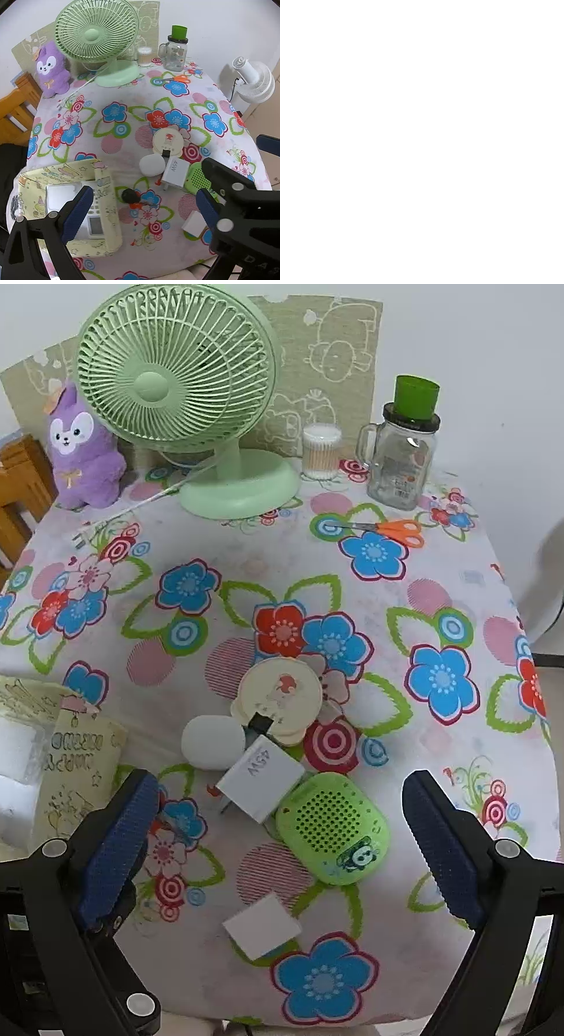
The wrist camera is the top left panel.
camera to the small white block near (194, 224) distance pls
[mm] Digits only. 202
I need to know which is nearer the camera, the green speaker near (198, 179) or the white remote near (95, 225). white remote
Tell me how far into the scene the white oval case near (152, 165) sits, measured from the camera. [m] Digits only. 0.273
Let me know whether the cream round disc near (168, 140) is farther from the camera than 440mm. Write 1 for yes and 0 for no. 0
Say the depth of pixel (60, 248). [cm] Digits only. 4.0
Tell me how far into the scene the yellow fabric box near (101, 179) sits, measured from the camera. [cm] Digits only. 18.9
